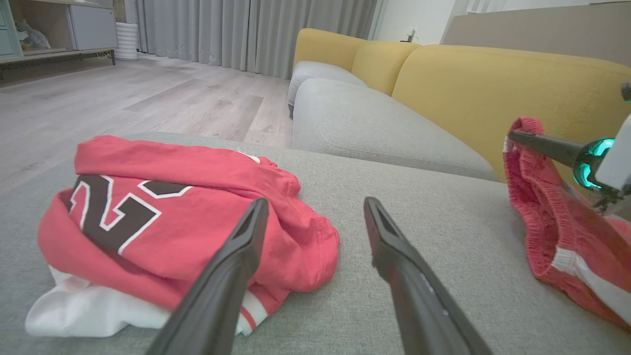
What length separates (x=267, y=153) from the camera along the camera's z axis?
15.33 inches

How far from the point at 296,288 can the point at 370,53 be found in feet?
7.494

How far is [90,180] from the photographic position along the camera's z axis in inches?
6.40

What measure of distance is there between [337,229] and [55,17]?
9.022 ft

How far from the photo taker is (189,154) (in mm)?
201

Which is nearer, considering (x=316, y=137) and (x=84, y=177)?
(x=84, y=177)

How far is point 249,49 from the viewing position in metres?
3.219

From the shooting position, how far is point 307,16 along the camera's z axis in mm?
3079

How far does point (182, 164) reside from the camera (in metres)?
0.186

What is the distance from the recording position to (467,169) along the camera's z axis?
25.68 inches

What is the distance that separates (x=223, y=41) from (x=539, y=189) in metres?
3.778

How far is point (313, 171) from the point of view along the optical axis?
1.136 ft

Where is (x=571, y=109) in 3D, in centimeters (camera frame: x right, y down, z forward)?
(63.6, -19.7, 56.8)

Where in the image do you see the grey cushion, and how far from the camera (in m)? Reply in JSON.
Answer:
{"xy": [443, 237], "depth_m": 0.261}

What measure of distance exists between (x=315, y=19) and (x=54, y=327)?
12.335 feet

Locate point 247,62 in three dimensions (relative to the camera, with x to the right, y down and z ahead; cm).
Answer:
(-94.8, -174.2, 330.7)

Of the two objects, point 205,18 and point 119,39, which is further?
point 205,18

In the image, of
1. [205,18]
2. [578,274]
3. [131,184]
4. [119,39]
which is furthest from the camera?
[205,18]
